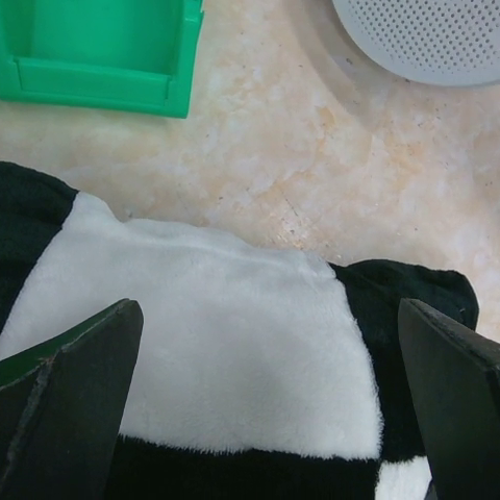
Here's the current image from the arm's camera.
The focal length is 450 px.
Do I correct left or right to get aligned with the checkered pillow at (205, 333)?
left
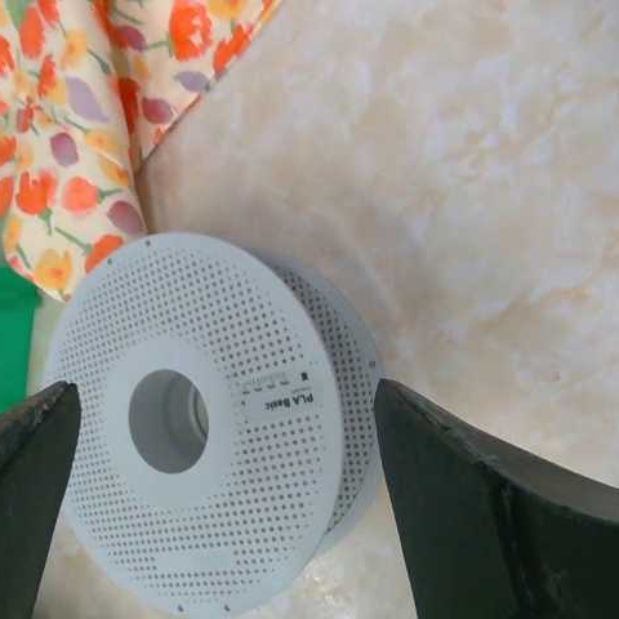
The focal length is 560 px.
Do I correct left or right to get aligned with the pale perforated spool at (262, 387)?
right
